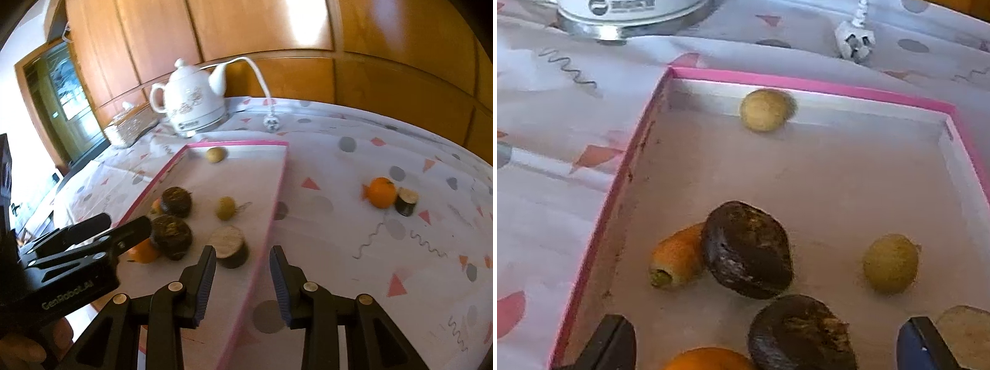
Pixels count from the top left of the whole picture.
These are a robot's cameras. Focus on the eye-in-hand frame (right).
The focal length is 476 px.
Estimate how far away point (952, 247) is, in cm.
24.0
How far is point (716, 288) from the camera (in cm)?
20.5
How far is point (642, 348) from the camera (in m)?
0.179
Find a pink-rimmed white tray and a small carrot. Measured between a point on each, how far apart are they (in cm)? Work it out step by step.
Pink-rimmed white tray: pixel (846, 172), depth ≈ 27.2 cm
Small carrot: pixel (678, 254), depth ≈ 19.2 cm
Offset across the image ≈ 9.1 cm
Depth offset = 27.2 - 19.2 = 8.0 cm
Distance = sqrt(offset across the image^2 + depth offset^2) = sqrt(9.1^2 + 8.0^2) = 12.1 cm
